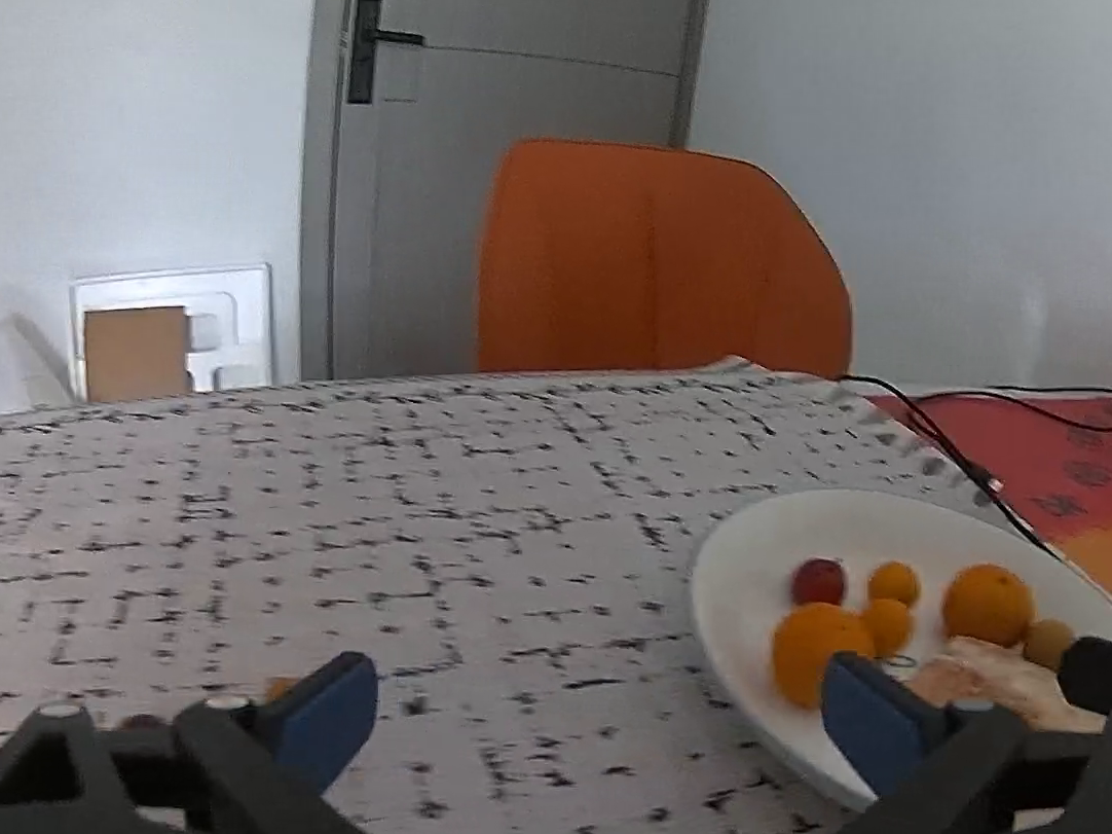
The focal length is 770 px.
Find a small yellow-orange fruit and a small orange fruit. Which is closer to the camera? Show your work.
Small yellow-orange fruit: pixel (893, 580), depth ≈ 31.6 cm
Small orange fruit: pixel (813, 630), depth ≈ 26.2 cm
Comparison: 26.2 < 31.6
Closer: small orange fruit
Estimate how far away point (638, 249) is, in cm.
82.0
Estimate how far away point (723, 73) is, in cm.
155.4
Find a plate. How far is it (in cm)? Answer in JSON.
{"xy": [750, 556], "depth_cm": 31.7}
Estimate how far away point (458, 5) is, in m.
1.38
